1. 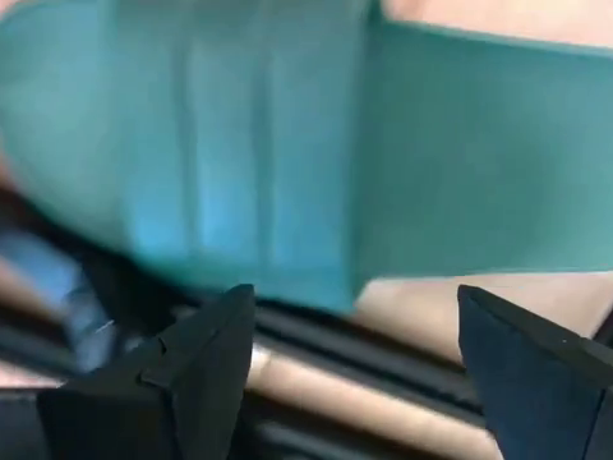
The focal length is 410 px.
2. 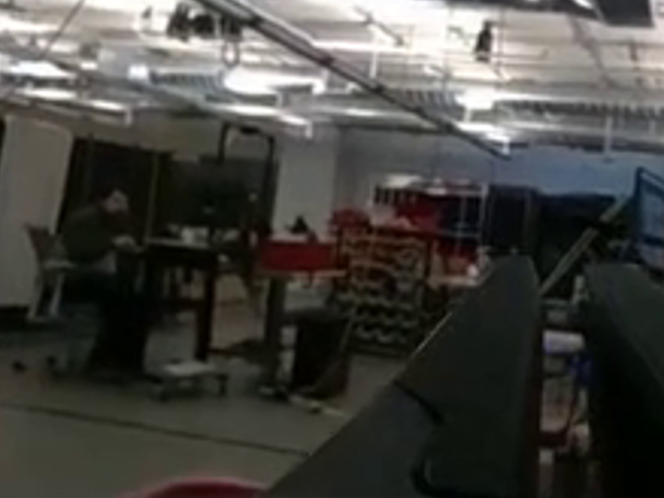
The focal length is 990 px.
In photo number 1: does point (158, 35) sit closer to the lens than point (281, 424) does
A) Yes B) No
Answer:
A) Yes
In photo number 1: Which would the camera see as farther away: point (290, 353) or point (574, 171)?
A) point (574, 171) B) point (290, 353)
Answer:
B) point (290, 353)
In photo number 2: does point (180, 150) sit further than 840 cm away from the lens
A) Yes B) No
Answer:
B) No
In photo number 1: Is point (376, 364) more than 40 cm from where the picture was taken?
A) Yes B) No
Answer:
B) No
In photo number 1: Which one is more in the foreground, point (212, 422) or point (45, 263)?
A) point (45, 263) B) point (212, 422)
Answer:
B) point (212, 422)
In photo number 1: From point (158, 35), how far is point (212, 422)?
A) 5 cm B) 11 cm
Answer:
B) 11 cm
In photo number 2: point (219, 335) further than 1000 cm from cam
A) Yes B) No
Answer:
B) No
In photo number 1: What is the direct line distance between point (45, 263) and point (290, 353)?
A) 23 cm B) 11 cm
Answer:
B) 11 cm
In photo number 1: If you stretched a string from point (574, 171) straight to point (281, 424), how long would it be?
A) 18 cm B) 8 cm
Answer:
A) 18 cm
